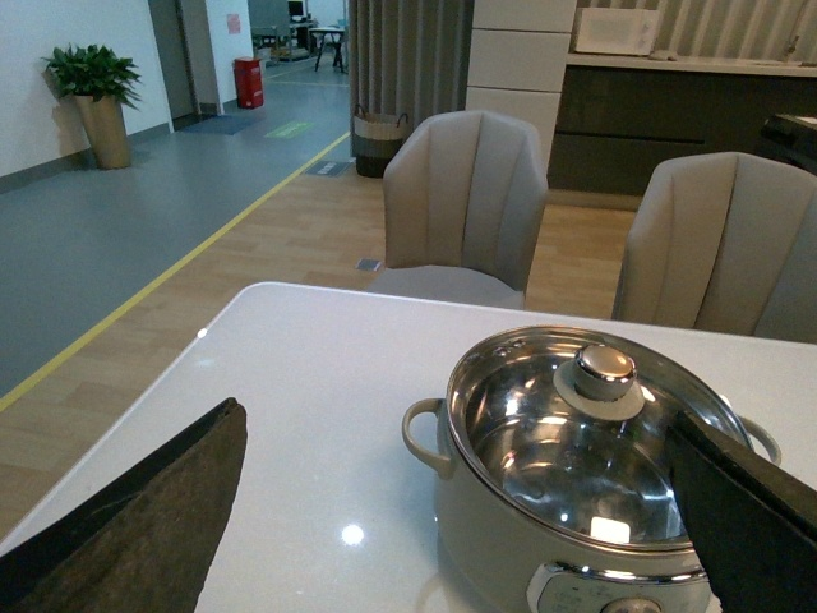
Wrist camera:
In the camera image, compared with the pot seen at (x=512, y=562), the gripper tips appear higher.
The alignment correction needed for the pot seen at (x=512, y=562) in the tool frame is 2.5 in right and 9.8 in down.
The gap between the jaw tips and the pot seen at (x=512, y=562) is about 11.5 in.
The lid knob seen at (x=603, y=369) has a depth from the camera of 14.9 in.
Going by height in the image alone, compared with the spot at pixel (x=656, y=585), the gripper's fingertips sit higher.
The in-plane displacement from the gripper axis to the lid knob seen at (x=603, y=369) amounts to 5.4 in right and 6.1 in down.
